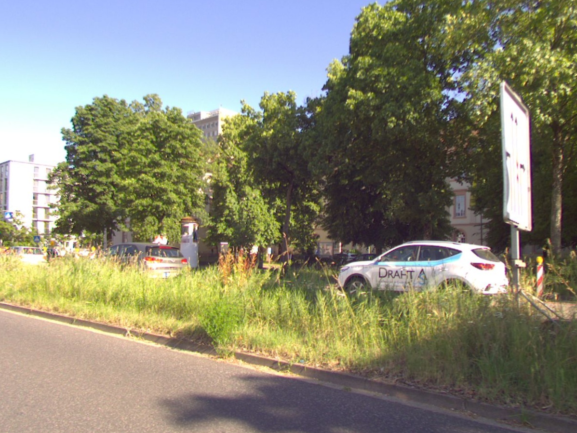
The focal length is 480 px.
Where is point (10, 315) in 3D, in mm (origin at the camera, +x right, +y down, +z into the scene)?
(-5920, 2048, 9931)

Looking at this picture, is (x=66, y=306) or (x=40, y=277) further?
(x=40, y=277)

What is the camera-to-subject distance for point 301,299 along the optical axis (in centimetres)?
652

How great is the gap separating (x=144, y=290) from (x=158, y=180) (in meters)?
30.3

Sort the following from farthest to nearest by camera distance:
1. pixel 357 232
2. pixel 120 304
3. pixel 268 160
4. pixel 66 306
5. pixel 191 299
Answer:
pixel 357 232 > pixel 268 160 > pixel 66 306 > pixel 120 304 > pixel 191 299

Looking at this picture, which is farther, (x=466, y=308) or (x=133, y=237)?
(x=133, y=237)

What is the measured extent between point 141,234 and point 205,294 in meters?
48.2

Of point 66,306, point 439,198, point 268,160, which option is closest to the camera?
point 66,306

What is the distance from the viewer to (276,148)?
26757 mm

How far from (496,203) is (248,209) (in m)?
28.7

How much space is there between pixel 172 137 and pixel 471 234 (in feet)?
113

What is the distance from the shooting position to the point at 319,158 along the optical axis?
75.1 ft

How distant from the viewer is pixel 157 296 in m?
9.03

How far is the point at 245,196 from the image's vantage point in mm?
57722

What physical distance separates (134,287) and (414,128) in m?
13.3

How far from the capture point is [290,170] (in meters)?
29.9

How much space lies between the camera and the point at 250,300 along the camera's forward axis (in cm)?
728

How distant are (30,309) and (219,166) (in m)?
51.0

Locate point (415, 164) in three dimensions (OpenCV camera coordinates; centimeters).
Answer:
(598, -239, 2310)

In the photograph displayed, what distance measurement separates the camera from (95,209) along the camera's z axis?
45.2 metres

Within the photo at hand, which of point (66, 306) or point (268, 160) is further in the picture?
point (268, 160)

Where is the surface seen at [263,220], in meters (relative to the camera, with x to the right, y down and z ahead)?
(-3.09, 0.45, 58.39)

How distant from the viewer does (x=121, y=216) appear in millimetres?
45571
